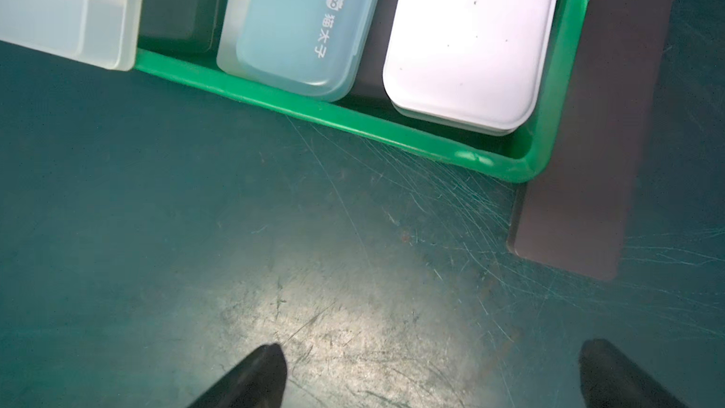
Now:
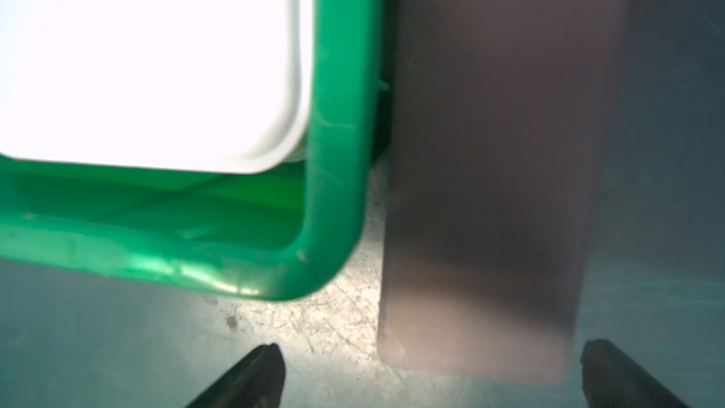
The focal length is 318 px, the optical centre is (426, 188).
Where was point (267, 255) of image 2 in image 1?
[514, 159]
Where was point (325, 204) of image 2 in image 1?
[538, 143]
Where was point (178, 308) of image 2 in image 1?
[373, 224]
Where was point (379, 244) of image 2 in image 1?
[503, 202]
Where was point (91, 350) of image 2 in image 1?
[309, 244]
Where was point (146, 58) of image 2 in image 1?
[470, 81]
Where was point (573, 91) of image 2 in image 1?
[624, 129]
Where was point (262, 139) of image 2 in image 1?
[509, 118]
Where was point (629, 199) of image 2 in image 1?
[646, 196]
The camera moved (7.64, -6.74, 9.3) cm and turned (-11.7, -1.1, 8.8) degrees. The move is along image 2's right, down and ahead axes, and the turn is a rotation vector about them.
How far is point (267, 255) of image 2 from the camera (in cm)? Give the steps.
Same point in image 1: (514, 159)
Lens distortion: small
Without the rotation = (514, 159) rotated by (11.7, 1.1, -8.8) degrees = (514, 77)
Disparity in x = 514 − 267 = 247 px
Pixels from centre = 514 − 426 = 88 px
Depth = (focal length × move right − pixels from centre × move ahead) / disparity = (318 × 7.64 − 88 × 9.3) / 247 = (2429.52 − 818.4) / 247 = 1611.12 / 247 = 6.5 cm
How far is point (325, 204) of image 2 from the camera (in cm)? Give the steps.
Same point in image 1: (538, 143)
Lens distortion: small
Without the rotation = (538, 143) rotated by (11.7, 1.1, -8.8) degrees = (538, 55)
Disparity in x = 538 − 325 = 213 px
Pixels from centre = 538 − 426 = 112 px
Depth = (focal length × move right − pixels from centre × move ahead) / disparity = (318 × 7.64 − 112 × 9.3) / 213 = (2429.52 − 1041.6) / 213 = 1387.92 / 213 = 6.5 cm
